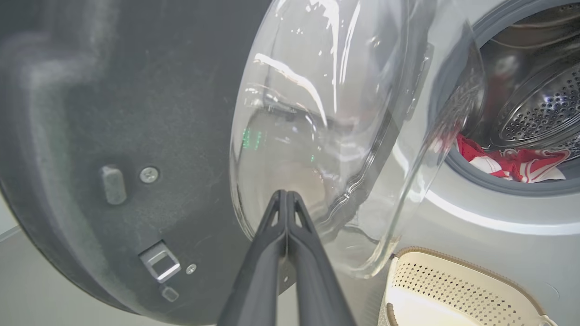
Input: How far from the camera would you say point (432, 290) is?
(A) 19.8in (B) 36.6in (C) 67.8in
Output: (A) 19.8in
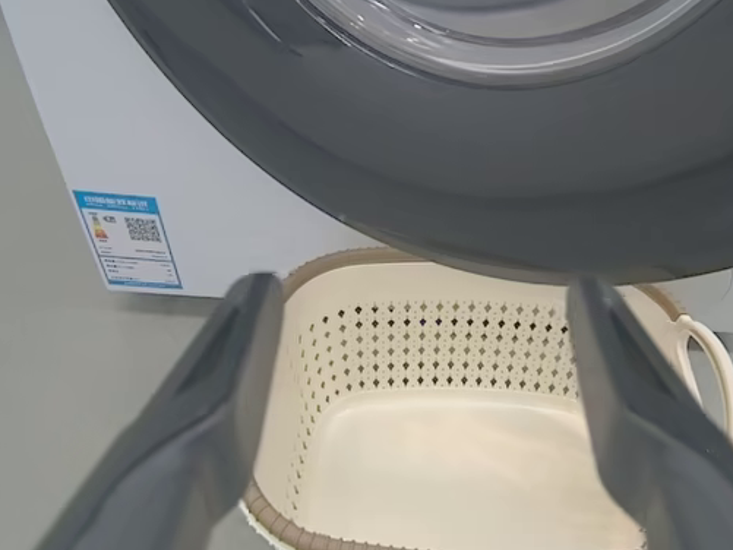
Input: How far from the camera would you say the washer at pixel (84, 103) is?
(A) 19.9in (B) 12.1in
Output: (A) 19.9in
